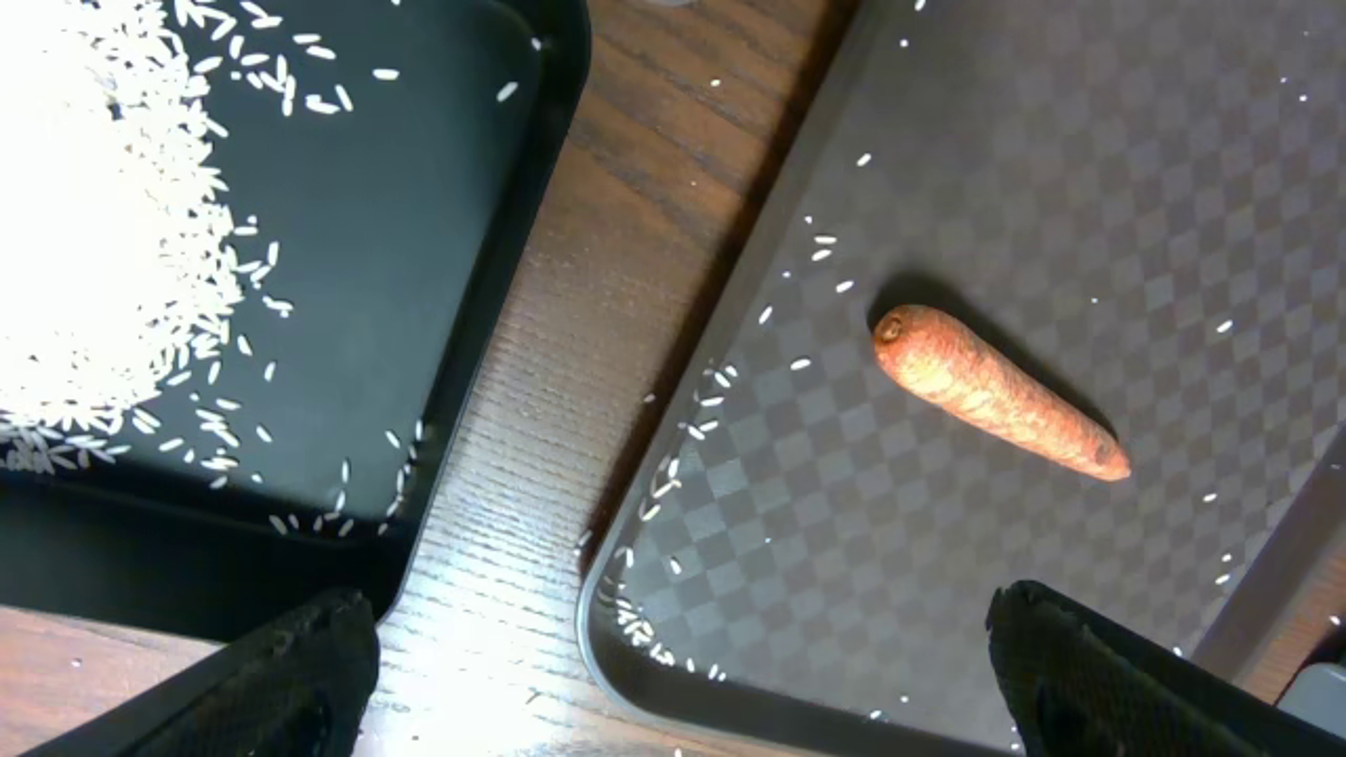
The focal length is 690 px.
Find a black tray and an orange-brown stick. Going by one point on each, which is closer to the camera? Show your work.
Black tray: at (390, 188), depth ≈ 18.6 cm
Orange-brown stick: at (936, 358), depth ≈ 21.1 cm
Depths: 18.6 < 21.1
Closer to the camera: black tray
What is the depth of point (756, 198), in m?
0.211
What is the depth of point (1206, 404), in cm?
27.1
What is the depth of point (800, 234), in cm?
21.5
